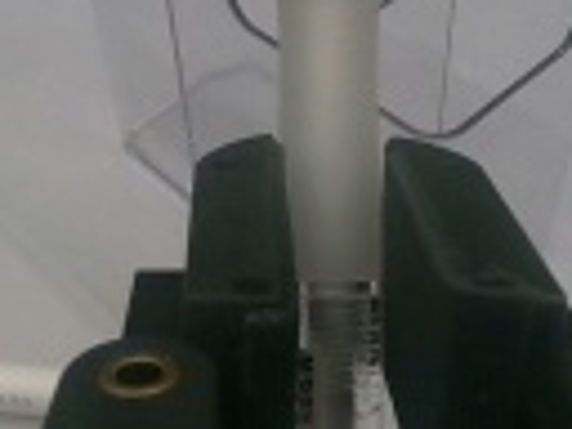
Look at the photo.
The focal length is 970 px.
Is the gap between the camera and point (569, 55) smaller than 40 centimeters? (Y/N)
Y
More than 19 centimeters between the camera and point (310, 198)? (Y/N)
N
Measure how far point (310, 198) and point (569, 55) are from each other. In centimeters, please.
About 13.6 centimeters
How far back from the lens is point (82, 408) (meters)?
About 0.064 meters
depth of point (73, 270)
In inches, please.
About 11.0 inches
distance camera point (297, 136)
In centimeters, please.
About 8.8 centimeters
